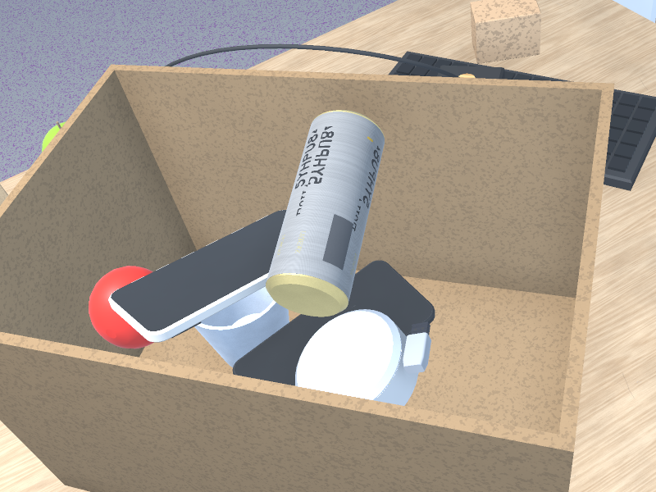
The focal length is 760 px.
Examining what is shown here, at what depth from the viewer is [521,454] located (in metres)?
0.34

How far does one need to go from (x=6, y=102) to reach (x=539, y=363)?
7.263ft

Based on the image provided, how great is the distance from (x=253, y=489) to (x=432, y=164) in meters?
0.27

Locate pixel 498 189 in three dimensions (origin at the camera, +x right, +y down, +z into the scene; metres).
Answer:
(0.129, -0.043, 0.574)

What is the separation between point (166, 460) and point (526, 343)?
0.991ft

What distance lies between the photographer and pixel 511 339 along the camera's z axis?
2.052 feet

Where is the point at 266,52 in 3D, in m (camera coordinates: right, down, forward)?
(-0.187, -0.595, 2.327)

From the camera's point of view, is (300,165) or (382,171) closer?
(300,165)

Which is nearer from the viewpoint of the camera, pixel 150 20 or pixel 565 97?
pixel 565 97

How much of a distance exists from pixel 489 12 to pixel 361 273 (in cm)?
40.0

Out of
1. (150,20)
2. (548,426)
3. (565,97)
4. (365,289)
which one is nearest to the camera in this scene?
(565,97)

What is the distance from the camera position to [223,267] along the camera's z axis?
51.2 cm

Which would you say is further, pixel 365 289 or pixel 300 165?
pixel 365 289

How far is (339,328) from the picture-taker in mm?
544

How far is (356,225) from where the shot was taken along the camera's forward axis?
18.86 inches

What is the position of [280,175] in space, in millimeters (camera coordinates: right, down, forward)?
(-40, -59, 637)

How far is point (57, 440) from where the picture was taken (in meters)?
0.53

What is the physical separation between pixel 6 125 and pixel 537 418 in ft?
7.00

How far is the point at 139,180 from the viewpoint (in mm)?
651

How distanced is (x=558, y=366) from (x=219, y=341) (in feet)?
0.89

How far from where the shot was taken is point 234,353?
61.9cm

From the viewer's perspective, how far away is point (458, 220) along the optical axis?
613mm

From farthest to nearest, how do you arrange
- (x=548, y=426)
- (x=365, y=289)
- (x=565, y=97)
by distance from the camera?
(x=365, y=289)
(x=548, y=426)
(x=565, y=97)
